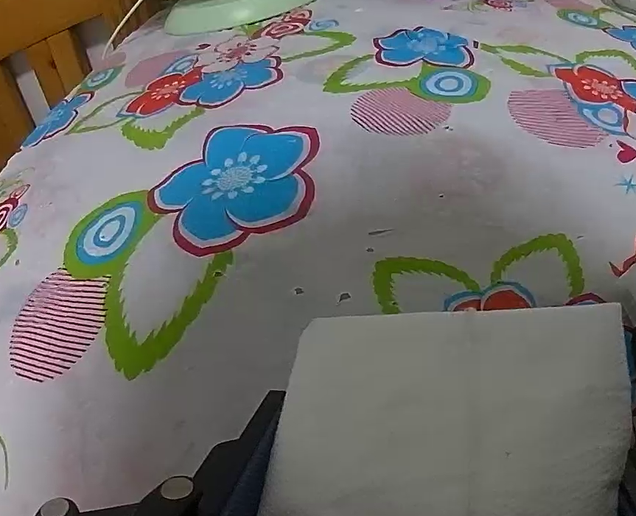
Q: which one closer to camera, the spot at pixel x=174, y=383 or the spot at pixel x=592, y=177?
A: The spot at pixel x=174, y=383 is nearer the lens.
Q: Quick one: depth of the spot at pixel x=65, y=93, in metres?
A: Looks like 0.605 m.
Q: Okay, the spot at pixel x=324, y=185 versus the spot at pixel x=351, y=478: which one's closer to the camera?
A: The spot at pixel x=351, y=478, it seems.
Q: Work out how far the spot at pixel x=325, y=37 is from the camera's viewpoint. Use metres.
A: Looks like 0.331 m.
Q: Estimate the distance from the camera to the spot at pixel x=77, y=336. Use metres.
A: It's about 0.165 m away.
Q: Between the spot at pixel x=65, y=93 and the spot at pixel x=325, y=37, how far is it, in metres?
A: Straight line: 0.501 m.
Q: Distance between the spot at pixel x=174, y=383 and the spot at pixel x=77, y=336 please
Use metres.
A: Just about 0.056 m.
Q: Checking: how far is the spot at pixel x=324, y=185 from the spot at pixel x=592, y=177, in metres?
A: About 0.123 m.
